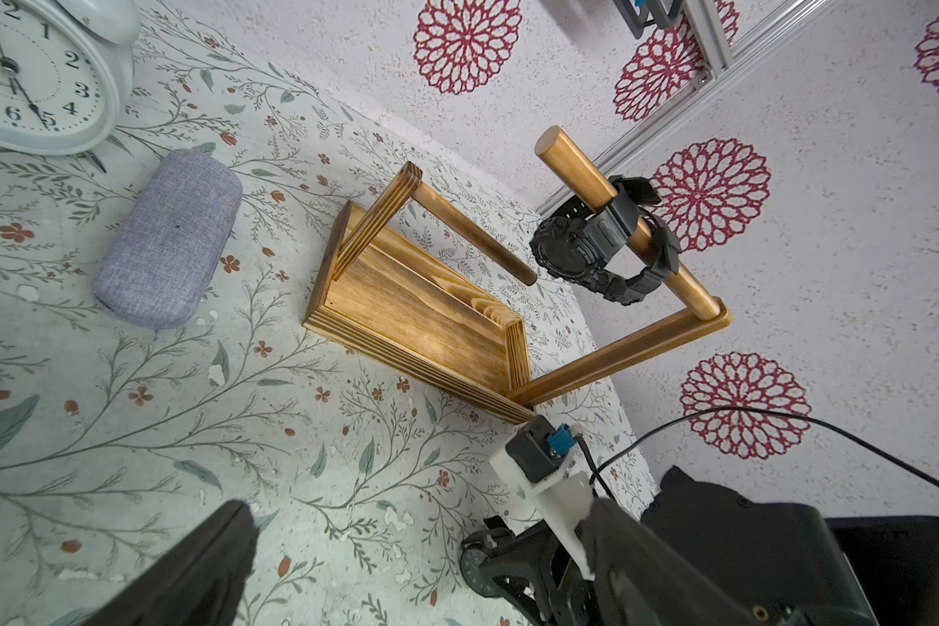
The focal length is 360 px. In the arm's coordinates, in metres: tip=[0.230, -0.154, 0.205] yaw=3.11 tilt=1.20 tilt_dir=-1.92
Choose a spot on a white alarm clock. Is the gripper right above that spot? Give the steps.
White alarm clock: at (35, 58)
Where the gripper would land: (232, 558)
Gap right in the image ≈ -0.193 m
Gap up in the image ≈ 0.225 m
Image right, in the arm's axes = (cos(yaw), sin(yaw)) = (cos(3.11), sin(3.11)) = (-1.000, 0.032)
Image up, in the arm's axes = (-sin(yaw), cos(yaw)) = (-0.032, -1.000)
Move = gap right × image right + gap up × image up = -0.193 × (-1.000, 0.032) + 0.225 × (-0.032, -1.000) = (0.186, -0.231) m
New position = tip + move = (0.230, -0.154) + (0.186, -0.231) = (0.416, -0.385) m
Distance to move = √(0.186² + (-0.231)²) = 0.297 m
Lined up (within 0.02 m)? 0.297 ≥ 0.02, so no
